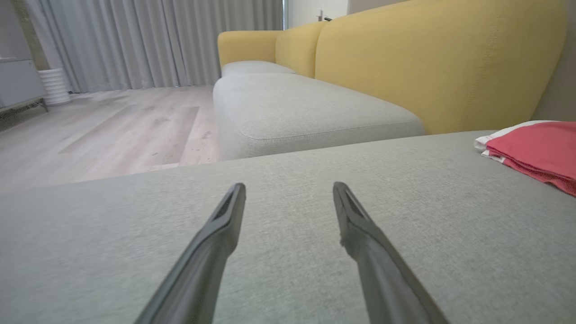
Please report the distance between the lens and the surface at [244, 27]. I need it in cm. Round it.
303 cm
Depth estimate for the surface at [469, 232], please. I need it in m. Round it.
0.17 m
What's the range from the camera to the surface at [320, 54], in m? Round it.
1.38 m
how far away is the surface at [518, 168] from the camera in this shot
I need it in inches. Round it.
10 in
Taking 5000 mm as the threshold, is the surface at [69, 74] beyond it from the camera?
no
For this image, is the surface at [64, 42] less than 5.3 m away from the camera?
yes
